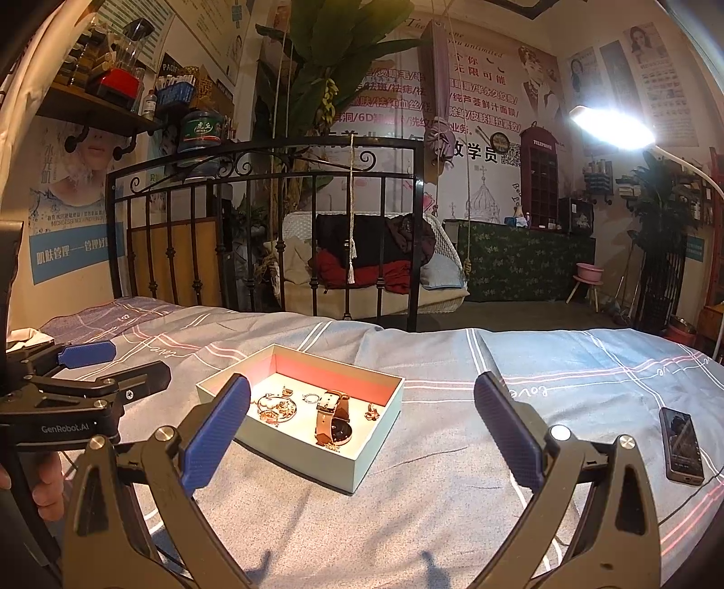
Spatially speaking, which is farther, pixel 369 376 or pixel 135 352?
pixel 135 352

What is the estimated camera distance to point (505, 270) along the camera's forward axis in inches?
90.94

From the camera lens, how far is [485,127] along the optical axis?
2400mm

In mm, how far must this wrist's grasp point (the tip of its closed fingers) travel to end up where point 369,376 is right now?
217

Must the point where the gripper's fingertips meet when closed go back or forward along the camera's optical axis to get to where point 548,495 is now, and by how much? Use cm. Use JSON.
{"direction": "back", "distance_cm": 8.9}

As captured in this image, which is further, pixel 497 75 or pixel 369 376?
pixel 497 75

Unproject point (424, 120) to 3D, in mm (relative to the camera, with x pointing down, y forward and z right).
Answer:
(-1728, 2365, 638)

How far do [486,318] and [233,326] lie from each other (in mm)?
1905

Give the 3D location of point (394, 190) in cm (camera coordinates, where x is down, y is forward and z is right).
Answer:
(-98.6, 254.4, 32.9)

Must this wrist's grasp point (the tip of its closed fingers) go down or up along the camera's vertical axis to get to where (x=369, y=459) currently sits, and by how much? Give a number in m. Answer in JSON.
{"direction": "down", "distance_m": 0.115}

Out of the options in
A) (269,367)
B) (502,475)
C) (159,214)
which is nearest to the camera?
(502,475)

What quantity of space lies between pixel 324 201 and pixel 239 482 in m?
2.549

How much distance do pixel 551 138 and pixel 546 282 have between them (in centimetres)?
175.9

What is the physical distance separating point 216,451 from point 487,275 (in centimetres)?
254.5

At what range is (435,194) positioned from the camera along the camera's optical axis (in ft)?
8.232

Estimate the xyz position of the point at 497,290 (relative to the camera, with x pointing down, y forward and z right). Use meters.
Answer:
(-0.025, 2.344, 1.260)

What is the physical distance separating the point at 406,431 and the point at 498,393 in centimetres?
22.9

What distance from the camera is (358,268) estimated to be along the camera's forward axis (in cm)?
151.2

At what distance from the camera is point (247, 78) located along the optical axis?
1.853m

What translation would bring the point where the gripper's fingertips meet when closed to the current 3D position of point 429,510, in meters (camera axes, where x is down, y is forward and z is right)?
(0.139, 0.041, 0.055)

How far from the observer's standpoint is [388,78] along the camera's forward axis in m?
2.230

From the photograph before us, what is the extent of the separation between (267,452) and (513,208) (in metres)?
3.149

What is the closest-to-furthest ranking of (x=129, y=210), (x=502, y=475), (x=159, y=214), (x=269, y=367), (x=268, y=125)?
(x=502, y=475)
(x=269, y=367)
(x=129, y=210)
(x=159, y=214)
(x=268, y=125)

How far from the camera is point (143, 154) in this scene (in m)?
0.965

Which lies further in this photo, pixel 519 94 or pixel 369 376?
pixel 519 94

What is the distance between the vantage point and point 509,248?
2.278 metres

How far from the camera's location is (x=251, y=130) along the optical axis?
6.662ft
